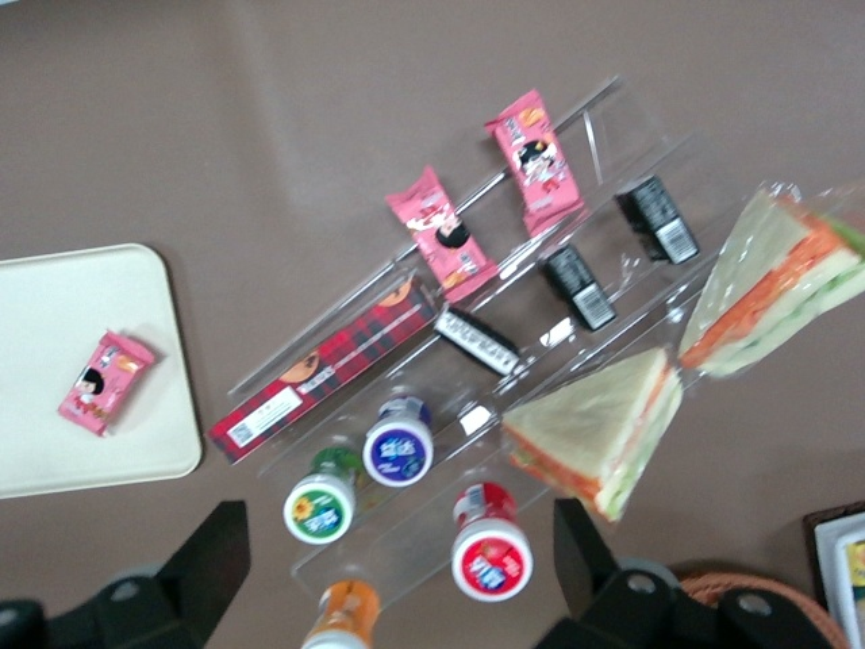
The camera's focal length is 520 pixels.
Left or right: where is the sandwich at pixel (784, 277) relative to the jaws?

Right.

